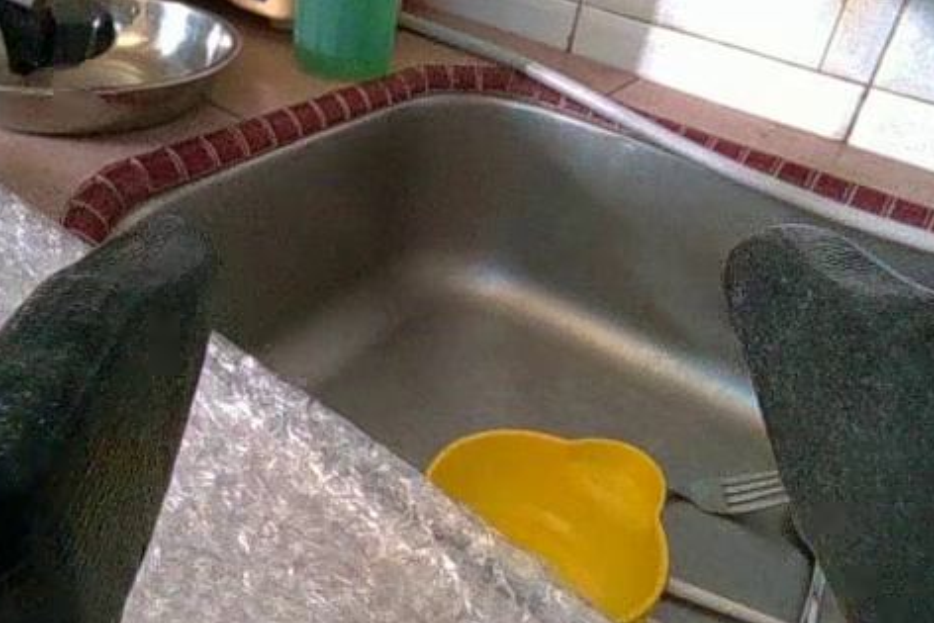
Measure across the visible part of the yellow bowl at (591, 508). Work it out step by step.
Physical span ≈ 9.3 cm
Opposite edges: (491, 431), (668, 567)
Apparent span = √((668 − 491)² + (567 − 431)²) = 223 px
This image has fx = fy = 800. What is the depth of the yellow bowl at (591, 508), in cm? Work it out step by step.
Distance from the camera = focal length × physical span ÷ apparent span = 800 × 9.3 ÷ 223 = 33.4 cm
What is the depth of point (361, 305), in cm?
50.1
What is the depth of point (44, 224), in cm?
26.6
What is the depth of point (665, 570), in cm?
32.1
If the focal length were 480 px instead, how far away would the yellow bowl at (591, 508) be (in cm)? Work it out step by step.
Distance from the camera = focal length × physical span ÷ apparent span = 480 × 9.3 ÷ 223 = 20.0 cm
